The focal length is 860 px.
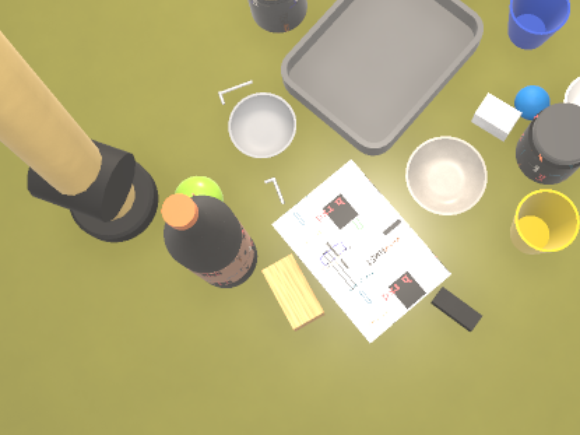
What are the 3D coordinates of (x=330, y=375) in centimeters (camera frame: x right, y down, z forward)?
(4.8, 18.6, 102.5)

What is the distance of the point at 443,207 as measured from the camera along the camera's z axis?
103.9cm

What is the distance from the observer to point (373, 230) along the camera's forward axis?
1.036 metres

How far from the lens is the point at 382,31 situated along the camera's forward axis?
3.595 feet

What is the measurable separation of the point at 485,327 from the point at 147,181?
0.442 meters

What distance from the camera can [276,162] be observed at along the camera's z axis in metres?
1.077

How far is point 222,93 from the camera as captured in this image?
1.095 metres

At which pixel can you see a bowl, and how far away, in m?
[262, 125], 1.083 m

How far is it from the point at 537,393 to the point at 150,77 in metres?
0.615

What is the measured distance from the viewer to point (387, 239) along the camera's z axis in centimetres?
103.3

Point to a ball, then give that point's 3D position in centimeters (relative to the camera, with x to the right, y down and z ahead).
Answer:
(531, 101), at (29.1, -14.0, 102.5)

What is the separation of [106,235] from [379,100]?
1.231 feet

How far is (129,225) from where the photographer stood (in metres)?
1.039

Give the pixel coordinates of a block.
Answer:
[496, 116]

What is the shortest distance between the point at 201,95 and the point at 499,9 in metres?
0.400

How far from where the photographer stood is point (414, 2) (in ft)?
3.609

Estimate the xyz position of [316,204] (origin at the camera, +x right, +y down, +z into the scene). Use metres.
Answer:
(0.032, -0.016, 1.046)
